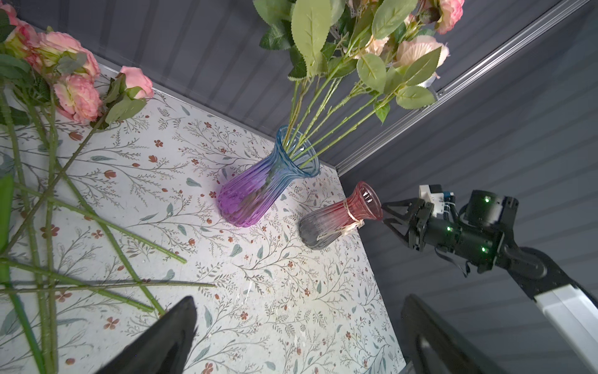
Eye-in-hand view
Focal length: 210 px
Operator: How big is the depth gap between the spot at (276, 279) and the spot at (78, 325), in millimetres? Roughly is fine. Just the number.
Robot: 224
Operator: Which one is farther, camera-wise: the spot at (51, 11) or the spot at (116, 208)?
Robot: spot at (51, 11)
Operator: Who is nearer to the camera, the spot at (443, 58) or the spot at (382, 238)?
Robot: spot at (443, 58)
Operator: Please verify whether the lens is less than 640 mm from the spot at (296, 52). Return a boolean.
Robot: True
